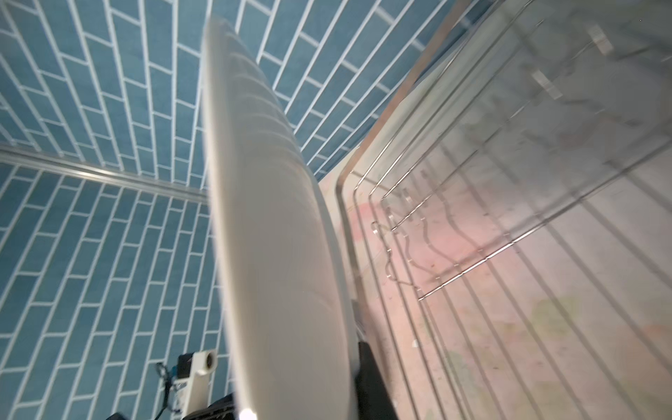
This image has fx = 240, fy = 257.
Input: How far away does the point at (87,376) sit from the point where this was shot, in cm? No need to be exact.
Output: 56 centimeters
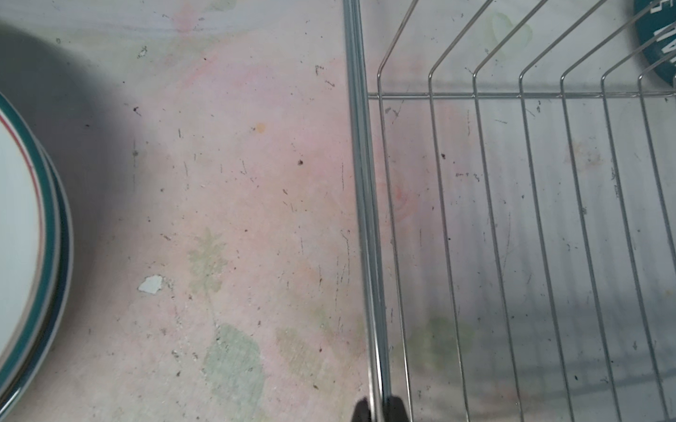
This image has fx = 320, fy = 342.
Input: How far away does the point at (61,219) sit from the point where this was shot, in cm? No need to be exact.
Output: 18 centimeters
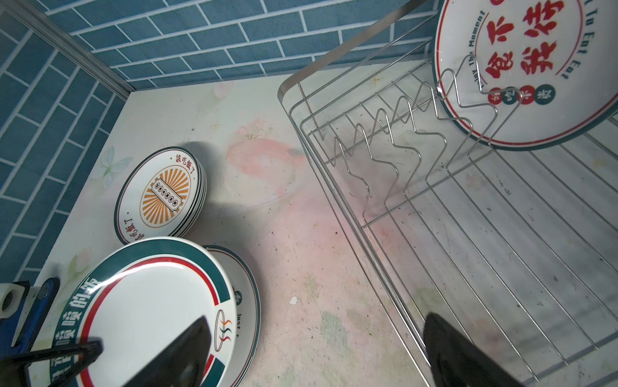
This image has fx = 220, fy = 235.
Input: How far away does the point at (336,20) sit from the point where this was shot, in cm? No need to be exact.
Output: 38 centimeters
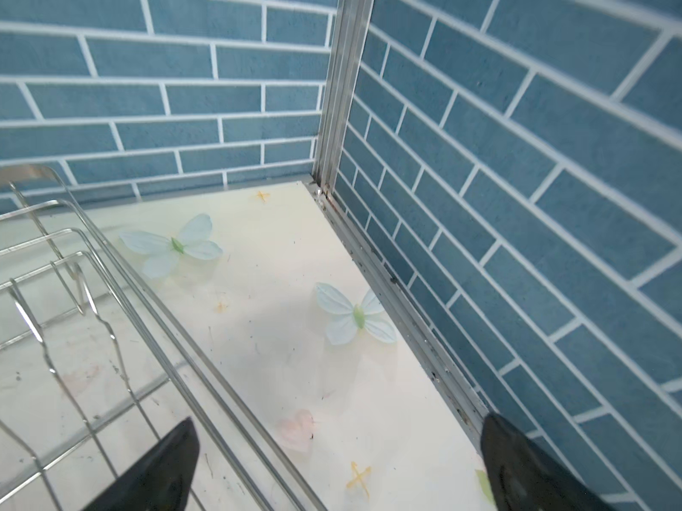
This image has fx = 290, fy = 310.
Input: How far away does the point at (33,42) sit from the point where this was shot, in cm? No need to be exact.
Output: 28 centimeters
